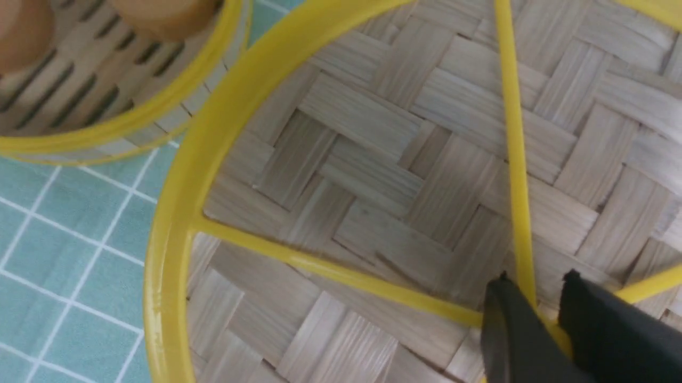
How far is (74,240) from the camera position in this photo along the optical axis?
0.312 metres

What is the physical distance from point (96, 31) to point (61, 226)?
0.413 feet

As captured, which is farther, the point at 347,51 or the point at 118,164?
the point at 118,164

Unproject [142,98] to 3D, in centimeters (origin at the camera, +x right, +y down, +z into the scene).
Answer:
(-12.8, -6.2, 29.8)

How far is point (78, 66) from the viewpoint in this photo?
30.0 centimetres

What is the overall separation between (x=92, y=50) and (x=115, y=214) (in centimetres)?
10.4

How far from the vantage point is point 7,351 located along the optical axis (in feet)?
0.975

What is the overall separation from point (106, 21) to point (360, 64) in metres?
0.235

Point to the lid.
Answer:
(373, 160)

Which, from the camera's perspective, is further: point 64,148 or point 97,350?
point 97,350

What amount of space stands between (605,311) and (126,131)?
0.247 metres

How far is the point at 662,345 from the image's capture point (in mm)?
82

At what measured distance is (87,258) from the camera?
0.311m

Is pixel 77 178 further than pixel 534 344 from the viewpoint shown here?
Yes

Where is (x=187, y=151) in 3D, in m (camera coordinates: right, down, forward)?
(-0.051, -0.015, 0.151)

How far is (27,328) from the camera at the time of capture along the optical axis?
0.986 ft

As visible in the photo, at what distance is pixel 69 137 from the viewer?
0.255 meters

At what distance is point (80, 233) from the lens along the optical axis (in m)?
0.312
